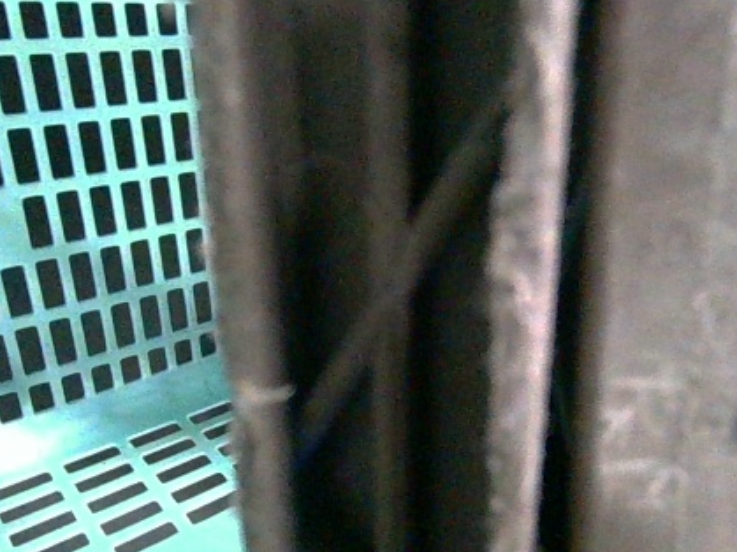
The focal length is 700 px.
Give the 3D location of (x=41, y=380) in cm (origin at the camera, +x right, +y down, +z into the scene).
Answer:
(-13.5, 4.3, 29.2)

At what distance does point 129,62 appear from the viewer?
0.294m

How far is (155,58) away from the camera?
0.301 metres

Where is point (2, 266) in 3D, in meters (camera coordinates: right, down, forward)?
(-0.141, -0.003, 0.276)

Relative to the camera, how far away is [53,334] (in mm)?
293

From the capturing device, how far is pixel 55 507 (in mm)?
275

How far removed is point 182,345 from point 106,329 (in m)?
0.039

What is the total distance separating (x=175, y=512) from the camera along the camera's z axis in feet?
0.906

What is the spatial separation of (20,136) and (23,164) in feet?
0.034

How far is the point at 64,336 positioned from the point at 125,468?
0.062 metres

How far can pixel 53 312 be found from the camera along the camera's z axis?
292 millimetres

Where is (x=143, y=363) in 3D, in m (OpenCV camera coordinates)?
(-0.102, 0.040, 0.322)

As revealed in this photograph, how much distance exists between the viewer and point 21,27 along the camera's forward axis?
0.862 feet

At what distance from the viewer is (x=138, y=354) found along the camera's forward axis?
1.049 ft

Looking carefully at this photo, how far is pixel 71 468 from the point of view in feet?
0.978
